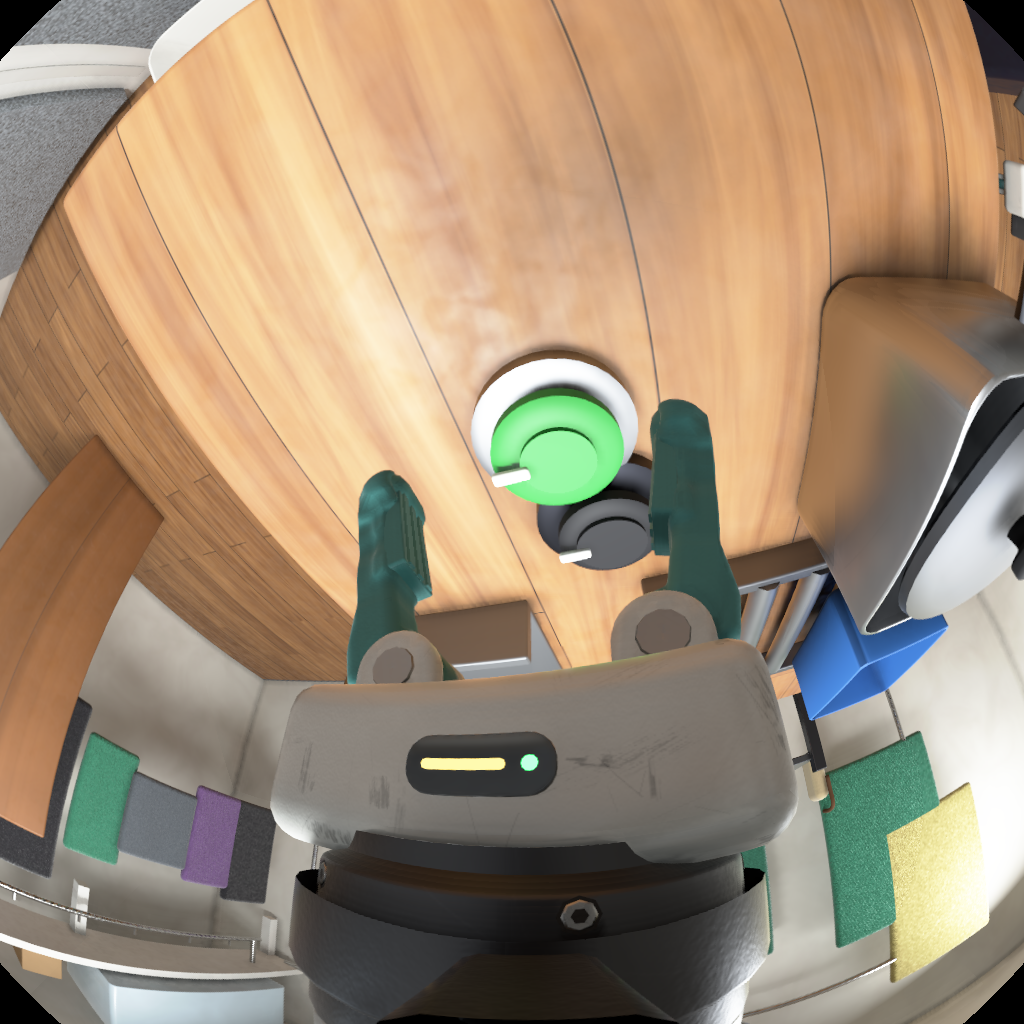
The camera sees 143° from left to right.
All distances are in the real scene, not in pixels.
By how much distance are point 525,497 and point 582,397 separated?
7.4cm

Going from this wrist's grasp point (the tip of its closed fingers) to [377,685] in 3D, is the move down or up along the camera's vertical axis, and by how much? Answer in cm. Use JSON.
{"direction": "down", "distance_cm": 4.1}

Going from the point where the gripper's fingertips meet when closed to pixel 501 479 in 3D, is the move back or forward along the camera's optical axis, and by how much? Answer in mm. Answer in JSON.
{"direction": "forward", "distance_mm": 111}

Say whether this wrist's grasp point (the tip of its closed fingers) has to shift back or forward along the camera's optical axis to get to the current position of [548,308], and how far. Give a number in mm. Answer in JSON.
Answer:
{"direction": "forward", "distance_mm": 84}

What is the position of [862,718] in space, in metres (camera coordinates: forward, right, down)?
(1.388, 1.817, 1.070)

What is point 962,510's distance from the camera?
114 millimetres

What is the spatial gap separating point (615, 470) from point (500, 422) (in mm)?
74

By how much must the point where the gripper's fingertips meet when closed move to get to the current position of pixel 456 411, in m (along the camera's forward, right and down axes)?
(0.132, -0.040, -0.049)

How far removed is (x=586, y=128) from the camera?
135 millimetres

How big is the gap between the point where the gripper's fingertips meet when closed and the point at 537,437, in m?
0.10

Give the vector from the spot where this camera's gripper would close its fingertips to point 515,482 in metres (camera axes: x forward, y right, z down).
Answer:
(0.113, -0.003, -0.002)

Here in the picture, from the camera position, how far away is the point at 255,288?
0.19 metres

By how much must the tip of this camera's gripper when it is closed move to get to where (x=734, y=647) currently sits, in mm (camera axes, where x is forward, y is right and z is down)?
(-79, 22, 31)

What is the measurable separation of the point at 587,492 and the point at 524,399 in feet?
0.23

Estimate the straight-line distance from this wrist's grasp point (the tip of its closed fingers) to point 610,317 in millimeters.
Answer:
137

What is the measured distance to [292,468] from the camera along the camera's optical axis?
11.23 inches

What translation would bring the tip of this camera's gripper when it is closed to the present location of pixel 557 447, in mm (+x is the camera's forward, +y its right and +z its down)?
(99, 20, -20)

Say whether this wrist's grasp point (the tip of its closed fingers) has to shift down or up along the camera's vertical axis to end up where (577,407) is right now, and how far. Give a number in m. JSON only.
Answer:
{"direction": "up", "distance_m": 0.040}

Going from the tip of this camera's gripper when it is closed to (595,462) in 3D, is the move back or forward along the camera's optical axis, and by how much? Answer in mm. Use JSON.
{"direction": "forward", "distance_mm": 106}

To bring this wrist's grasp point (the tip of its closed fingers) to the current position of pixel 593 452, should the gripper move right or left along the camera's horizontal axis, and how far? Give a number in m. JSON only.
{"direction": "right", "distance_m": 0.040}
